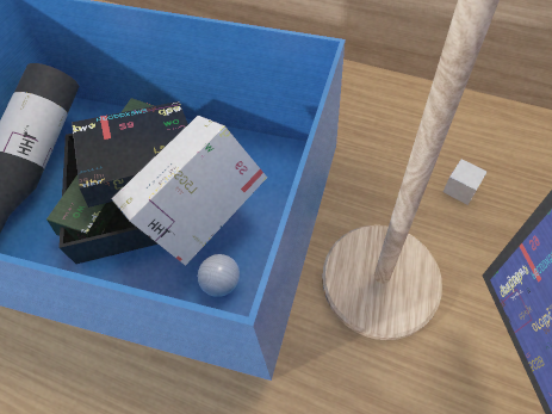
<question>What's the distance to the cube at column 464, row 181 from the camera position, in cm? A rough figure will do. Reply in plain English.</question>
<answer>49 centimetres or so.</answer>
<question>Measure the straight-line distance from the ball at column 218, row 275 to point column 186, row 254. Answer in cm. A rough figure will do. Reply in plain English.</question>
<answer>Roughly 4 centimetres.</answer>
<question>Please report the distance between the lens and the box at column 191, row 189. Answer in cm. A rough figure will do. Reply in plain English.</question>
<answer>Roughly 40 centimetres from the viewpoint.</answer>
<question>Please identify which of point column 47, row 124 and point column 186, row 254 is nearest the camera. Reply in plain English.</question>
<answer>Point column 186, row 254 is the nearer one.</answer>
<question>What's the camera depth reading for point column 413, row 166, in cm? A rough figure will do. Reply in plain English.</question>
<answer>The camera is 29 centimetres from point column 413, row 166.</answer>
<question>How much distance separates the camera from the ball at column 218, row 275, in cm? A rough figure will do. Reply in plain English.</question>
<answer>About 44 centimetres.</answer>
<question>Which is farther out, point column 398, row 317 or point column 56, row 129? Reply in plain English.</question>
<answer>Point column 56, row 129 sits farther back.</answer>
<question>Need depth of point column 355, row 257 from the camera. Answer in cm. A rough figure will do. Reply in plain English.</question>
<answer>Close to 47 centimetres.</answer>
